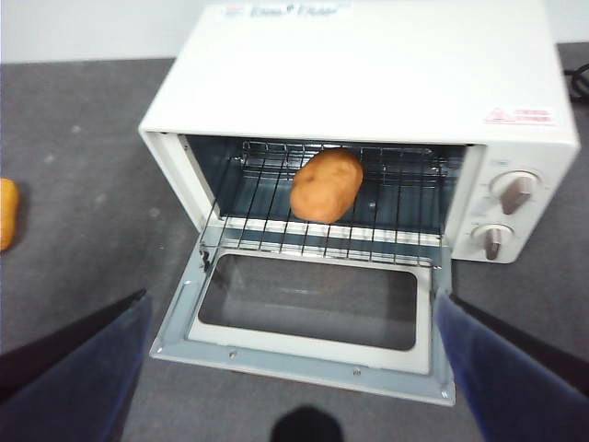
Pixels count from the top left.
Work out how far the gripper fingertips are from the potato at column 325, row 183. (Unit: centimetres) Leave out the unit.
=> 28
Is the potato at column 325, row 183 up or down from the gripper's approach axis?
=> down
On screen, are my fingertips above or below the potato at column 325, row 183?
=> below
